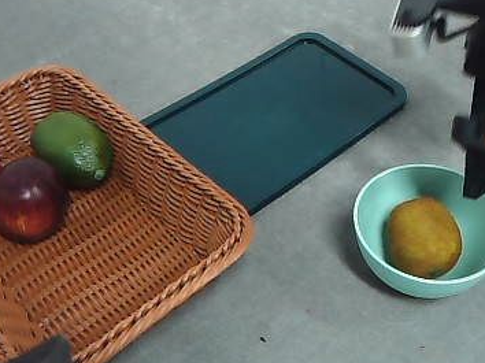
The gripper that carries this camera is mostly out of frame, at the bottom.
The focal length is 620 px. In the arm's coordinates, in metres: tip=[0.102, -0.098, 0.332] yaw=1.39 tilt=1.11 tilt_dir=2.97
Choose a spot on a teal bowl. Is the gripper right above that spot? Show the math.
Teal bowl: at (478, 221)
Where the gripper would land: below the picture
Offset right in the picture ≈ 0.140 m
Offset up in the picture ≈ 0.279 m
Picture right, in the arm's axes = (cos(yaw), sin(yaw)) = (cos(1.39), sin(1.39)) = (0.180, 0.984)
Picture up, in the arm's axes = (-sin(yaw), cos(yaw)) = (-0.984, 0.180)
Move = offset right · picture right + offset up · picture up = 0.140 · (0.180, 0.984) + 0.279 · (-0.984, 0.180) = (-0.249, 0.188) m
Goal = tip + move = (0.102, -0.098) + (-0.249, 0.188) = (-0.147, 0.090) m
Length of the move = √((-0.249)² + 0.188²) = 0.312 m
Lined up (within 0.02 m)? 0.312 ≥ 0.02, so no
